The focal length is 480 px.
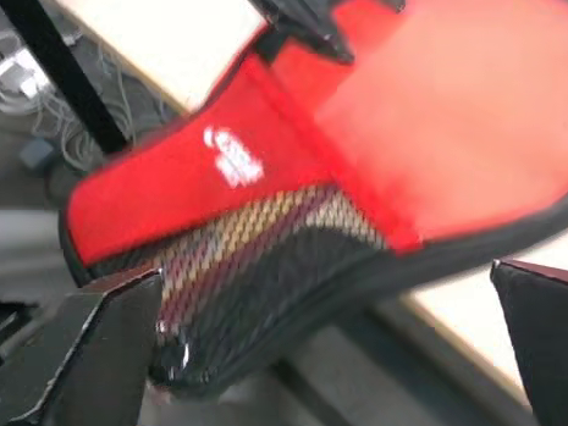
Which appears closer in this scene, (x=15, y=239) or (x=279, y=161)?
(x=279, y=161)

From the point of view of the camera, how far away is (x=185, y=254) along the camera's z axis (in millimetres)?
202

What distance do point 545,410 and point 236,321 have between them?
0.403 feet

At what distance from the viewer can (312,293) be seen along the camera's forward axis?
0.625 ft

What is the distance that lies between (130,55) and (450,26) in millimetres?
171

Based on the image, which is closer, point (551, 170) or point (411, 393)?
point (551, 170)

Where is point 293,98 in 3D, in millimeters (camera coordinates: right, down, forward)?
(4, -53, 227)

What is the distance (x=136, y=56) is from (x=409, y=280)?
193 mm

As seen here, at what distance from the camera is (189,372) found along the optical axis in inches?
7.12

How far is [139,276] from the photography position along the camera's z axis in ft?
0.300

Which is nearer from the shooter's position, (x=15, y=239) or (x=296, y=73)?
(x=296, y=73)

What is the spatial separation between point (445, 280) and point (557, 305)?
0.360ft

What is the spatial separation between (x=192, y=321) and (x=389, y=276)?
80mm

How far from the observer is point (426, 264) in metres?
0.191

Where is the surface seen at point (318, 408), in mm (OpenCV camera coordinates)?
(59, 338, 822)

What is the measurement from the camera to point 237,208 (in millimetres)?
207

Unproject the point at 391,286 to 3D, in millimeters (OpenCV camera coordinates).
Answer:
(43, 29, 191)

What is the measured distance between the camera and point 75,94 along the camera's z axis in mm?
787

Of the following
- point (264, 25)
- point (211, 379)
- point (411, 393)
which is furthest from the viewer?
point (411, 393)

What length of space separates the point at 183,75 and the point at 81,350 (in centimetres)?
21.3

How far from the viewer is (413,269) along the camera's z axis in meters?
0.191

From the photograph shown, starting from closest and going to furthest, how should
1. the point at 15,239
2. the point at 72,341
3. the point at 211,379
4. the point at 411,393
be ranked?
1. the point at 72,341
2. the point at 211,379
3. the point at 15,239
4. the point at 411,393

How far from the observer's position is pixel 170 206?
0.211m
